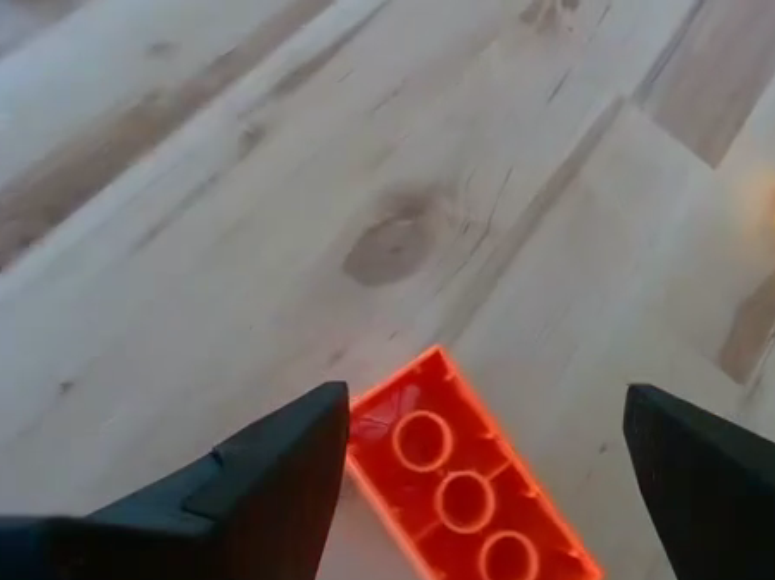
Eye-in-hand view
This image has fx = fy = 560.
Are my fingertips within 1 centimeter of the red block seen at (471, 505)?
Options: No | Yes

No

